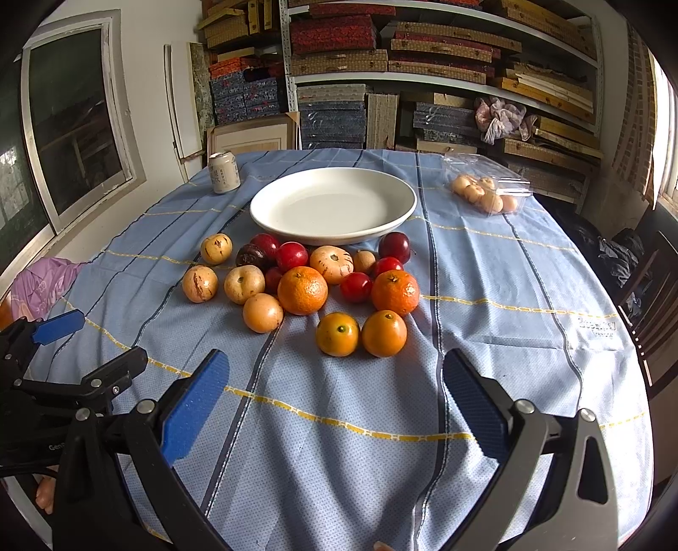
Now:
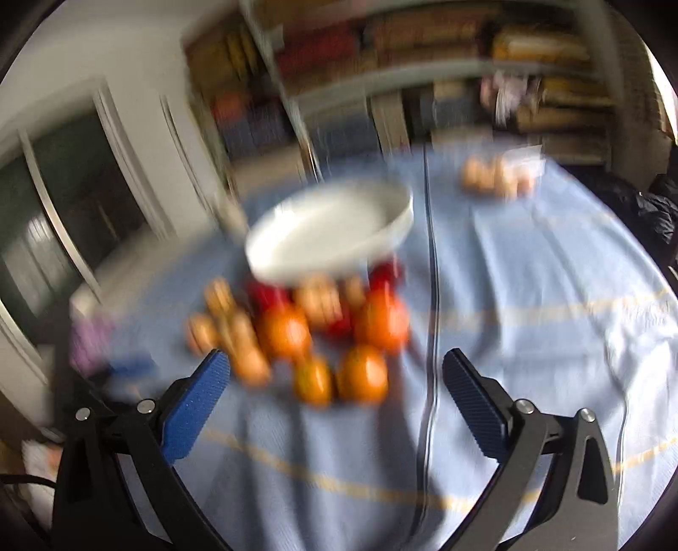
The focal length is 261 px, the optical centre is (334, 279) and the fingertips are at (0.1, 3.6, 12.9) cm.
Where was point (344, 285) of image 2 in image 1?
[354, 256]
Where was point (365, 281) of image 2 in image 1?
[374, 255]
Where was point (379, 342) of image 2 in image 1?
[397, 306]
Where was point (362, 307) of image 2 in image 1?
[375, 277]
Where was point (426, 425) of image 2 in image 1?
[439, 376]
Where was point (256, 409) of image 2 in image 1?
[271, 358]
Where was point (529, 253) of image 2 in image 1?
[508, 260]
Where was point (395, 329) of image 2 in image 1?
[412, 297]
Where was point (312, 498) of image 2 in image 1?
[340, 442]
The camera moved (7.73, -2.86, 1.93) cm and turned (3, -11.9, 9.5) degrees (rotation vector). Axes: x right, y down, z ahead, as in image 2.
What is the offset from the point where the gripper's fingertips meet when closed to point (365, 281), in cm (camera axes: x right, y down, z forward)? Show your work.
Same point in image 1: (374, 255)
Lens distortion: small
With the camera's turn undone = (374, 255) rotated by (-3, 11.9, -9.5) degrees = (428, 257)
Disparity in x = 428 - 365 = 63 px
Pixels from centre = 428 - 334 = 94 px
Depth = (focal length * move right - pixels from centre * move ahead) / disparity = (261 * 7.73 - 94 * 1.93) / 63 = (2017.53 - 181.42) / 63 = 1836.11 / 63 = 29.1 cm
Right of the camera = (x - centre x) * depth / focal length = (365 - 334) * 29.1 / 261 = 3.5 cm
Down from the camera = (y - centre y) * depth / focal length = (281 - 279) * 29.1 / 261 = 0.2 cm
Offset = (right, down, depth) - fingertips = (3.5, 0.2, 29.1) - (0.1, 3.6, 12.9) = (3.4, -3.4, 16.2) cm
Between the fingers? no
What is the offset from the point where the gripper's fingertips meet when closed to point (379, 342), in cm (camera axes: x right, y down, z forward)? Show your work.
Same point in image 1: (397, 306)
Lens distortion: small
With the camera's turn undone = (397, 306) rotated by (-3, 11.9, -9.5) degrees = (464, 306)
Disparity in x = 464 - 379 = 85 px
Pixels from centre = 464 - 334 = 130 px
Depth = (focal length * move right - pixels from centre * move ahead) / disparity = (261 * 7.73 - 130 * 1.93) / 85 = (2017.53 - 250.9) / 85 = 1766.63 / 85 = 20.8 cm
Right of the camera ≈ 3.7 cm
Down from the camera ≈ 5.2 cm
Offset = (right, down, depth) - fingertips = (3.7, 5.2, 20.8) - (0.1, 3.6, 12.9) = (3.6, 1.6, 7.9) cm
Between the fingers? no
